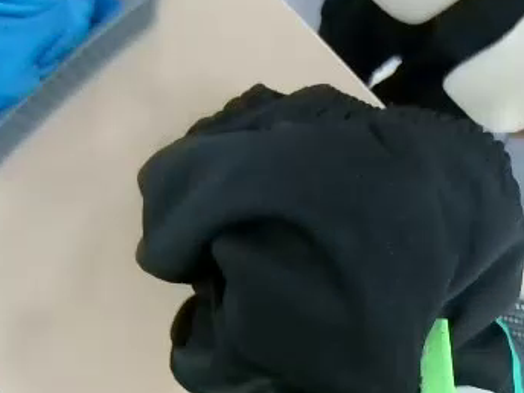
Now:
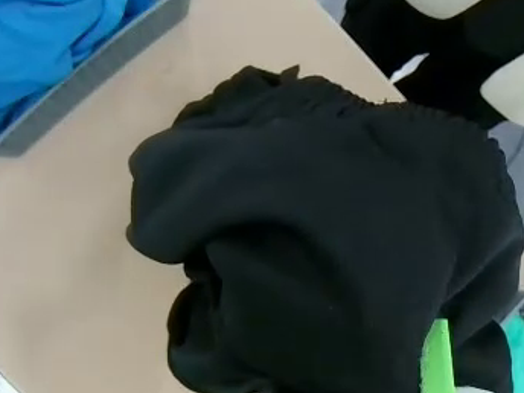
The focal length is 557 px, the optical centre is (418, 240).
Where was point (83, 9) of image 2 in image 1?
[46, 21]
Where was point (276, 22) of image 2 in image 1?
[247, 27]
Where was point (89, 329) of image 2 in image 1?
[65, 343]
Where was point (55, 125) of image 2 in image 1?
[27, 138]
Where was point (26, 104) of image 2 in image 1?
out of view
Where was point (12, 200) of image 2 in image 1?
out of view
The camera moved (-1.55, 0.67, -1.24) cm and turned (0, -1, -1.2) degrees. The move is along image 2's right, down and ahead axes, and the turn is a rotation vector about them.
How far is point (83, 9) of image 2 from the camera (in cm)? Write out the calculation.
Match in image 1: (46, 21)
Lens distortion: too large to triangulate
Estimated depth ~ 38.8 cm
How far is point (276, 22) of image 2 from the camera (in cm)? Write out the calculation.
Match in image 1: (247, 27)
Lens distortion: too large to triangulate
Estimated depth ~ 62.6 cm
